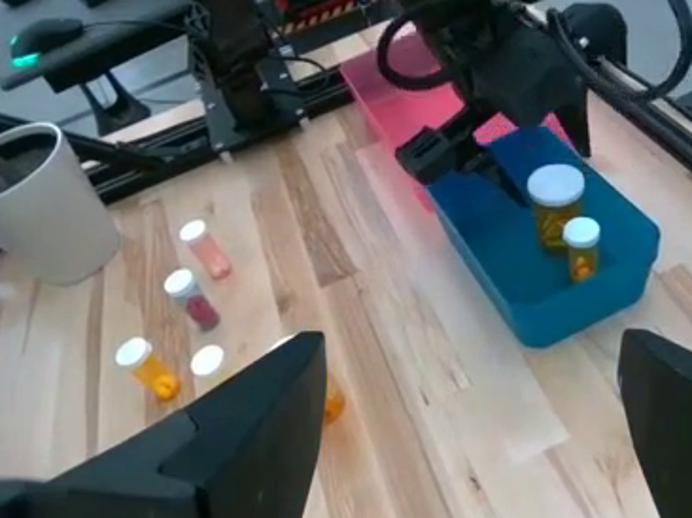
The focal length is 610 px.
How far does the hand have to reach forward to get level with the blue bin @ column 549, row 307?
Around 30.2 cm to go.
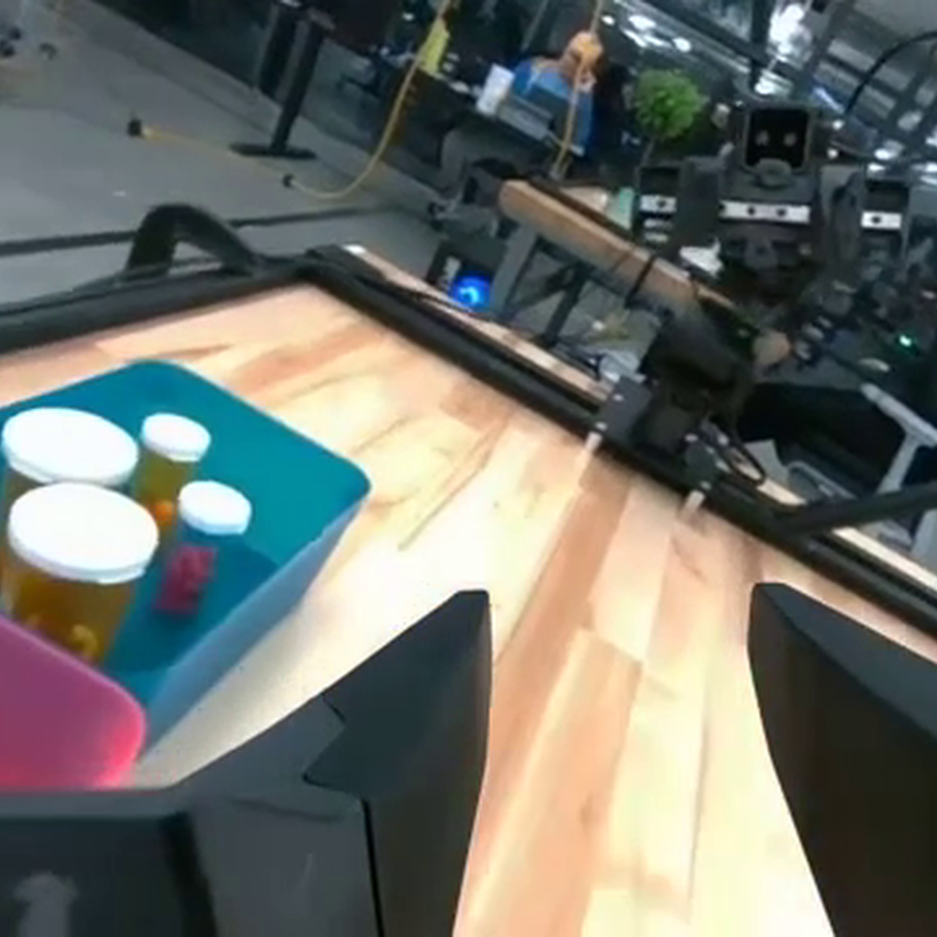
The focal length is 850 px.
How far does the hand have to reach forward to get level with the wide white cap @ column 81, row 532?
Around 17.0 cm to go.
